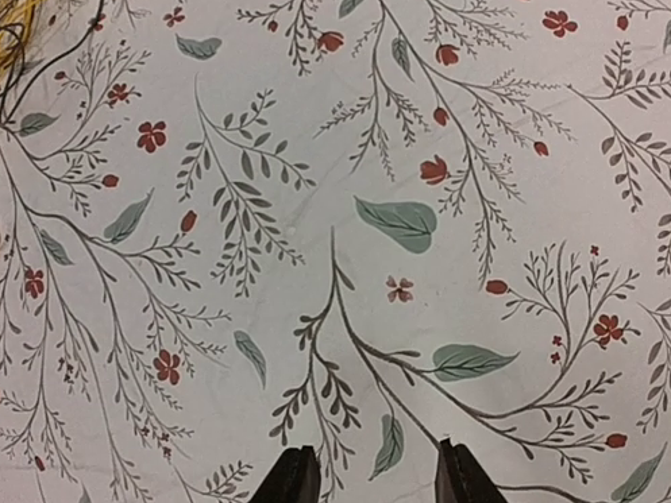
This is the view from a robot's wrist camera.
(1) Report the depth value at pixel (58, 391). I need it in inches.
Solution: Somewhere near 7.4 inches.
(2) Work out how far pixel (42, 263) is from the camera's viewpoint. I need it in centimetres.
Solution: Roughly 19.9 centimetres from the viewpoint.
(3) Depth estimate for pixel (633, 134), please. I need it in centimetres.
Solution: That's 16.9 centimetres.
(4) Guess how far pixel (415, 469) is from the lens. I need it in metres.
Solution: Looks like 0.164 metres.
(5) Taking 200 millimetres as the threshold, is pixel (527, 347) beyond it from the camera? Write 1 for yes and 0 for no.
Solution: 0
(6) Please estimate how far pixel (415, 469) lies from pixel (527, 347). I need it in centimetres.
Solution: They're about 6.5 centimetres apart.
